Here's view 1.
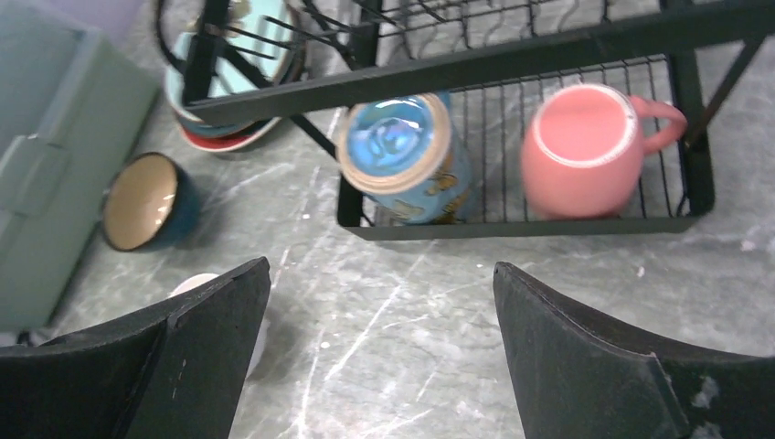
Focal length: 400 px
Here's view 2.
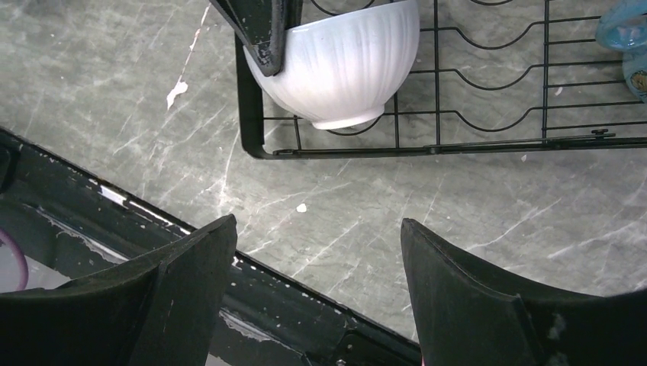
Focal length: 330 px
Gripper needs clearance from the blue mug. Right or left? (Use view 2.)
Left.

